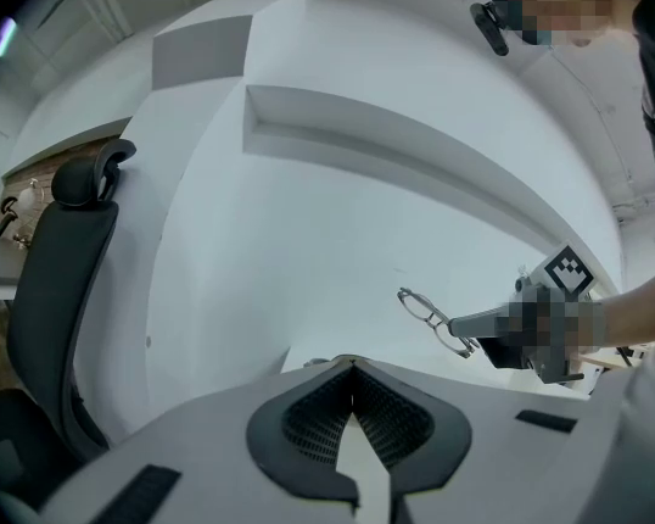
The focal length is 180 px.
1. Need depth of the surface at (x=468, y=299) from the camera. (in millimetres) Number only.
557
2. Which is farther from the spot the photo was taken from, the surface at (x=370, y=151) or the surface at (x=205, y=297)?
surface at (x=370, y=151)
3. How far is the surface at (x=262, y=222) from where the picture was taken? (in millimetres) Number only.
542
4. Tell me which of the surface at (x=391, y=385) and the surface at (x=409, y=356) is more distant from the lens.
surface at (x=409, y=356)
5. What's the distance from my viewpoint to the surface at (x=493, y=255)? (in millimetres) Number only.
589
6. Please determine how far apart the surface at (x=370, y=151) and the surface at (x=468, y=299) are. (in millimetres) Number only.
653
